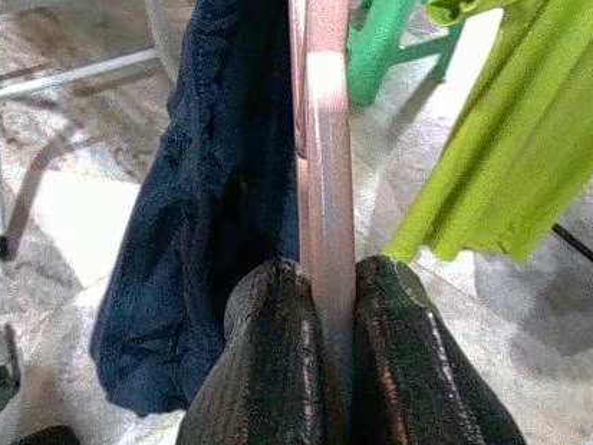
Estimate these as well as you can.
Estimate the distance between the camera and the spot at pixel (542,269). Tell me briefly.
Estimated at 113.8 cm.
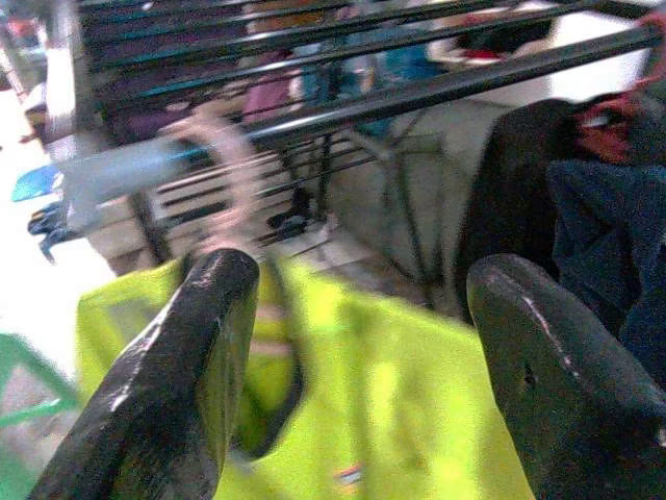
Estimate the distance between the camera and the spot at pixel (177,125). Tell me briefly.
Estimated at 22.7 cm.
